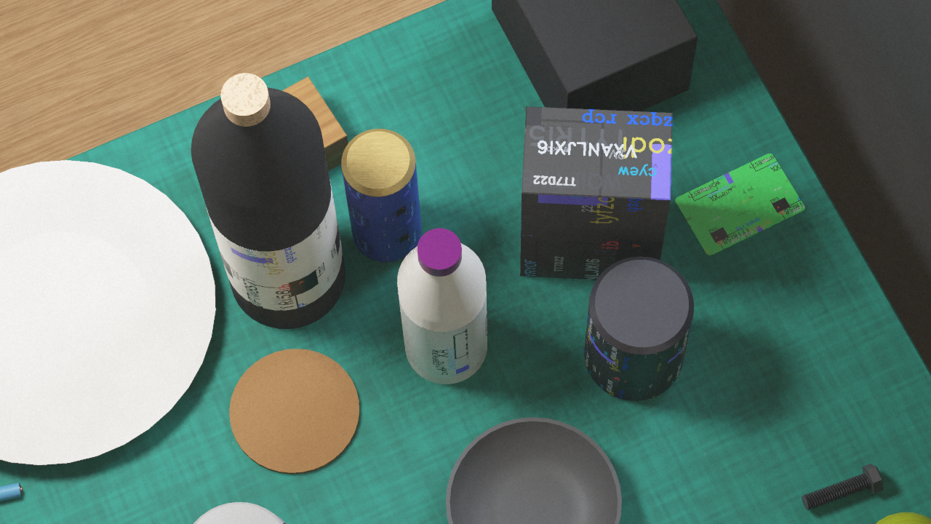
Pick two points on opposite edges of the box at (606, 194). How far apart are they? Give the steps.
True span ≈ 10.3 cm
Opposite edges: (521, 191), (669, 197)
Apparent span = √((669 - 521)² + (197 - 191)²) = 148 px
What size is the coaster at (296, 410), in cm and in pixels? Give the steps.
True span ≈ 9.6 cm
Opposite edges: (231, 427), (357, 395)
Apparent span = √((357 - 231)² + (427 - 395)²) = 130 px
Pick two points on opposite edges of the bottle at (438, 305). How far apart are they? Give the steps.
True span ≈ 6.0 cm
Opposite edges: (400, 308), (486, 303)
Apparent span = √((486 - 400)² + (308 - 303)²) = 86 px
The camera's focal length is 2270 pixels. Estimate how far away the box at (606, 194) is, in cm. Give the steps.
Depth = focal length × true span / apparent span = 2270 × 10.3 / 148 = 158.0 cm
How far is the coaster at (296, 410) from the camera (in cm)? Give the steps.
Depth = focal length × true span / apparent span = 2270 × 9.6 / 130 = 167.6 cm
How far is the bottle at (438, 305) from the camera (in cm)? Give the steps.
Depth = focal length × true span / apparent span = 2270 × 6.0 / 86 = 158.4 cm
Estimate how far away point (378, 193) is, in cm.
160.9
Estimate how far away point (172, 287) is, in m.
1.715
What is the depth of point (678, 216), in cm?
174.2
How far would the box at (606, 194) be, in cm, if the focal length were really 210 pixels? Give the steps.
Depth = focal length × true span / apparent span = 210 × 10.3 / 148 = 14.6 cm
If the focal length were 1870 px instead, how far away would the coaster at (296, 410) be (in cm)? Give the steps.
Depth = focal length × true span / apparent span = 1870 × 9.6 / 130 = 138.1 cm
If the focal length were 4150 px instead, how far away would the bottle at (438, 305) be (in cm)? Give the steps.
Depth = focal length × true span / apparent span = 4150 × 6.0 / 86 = 289.5 cm
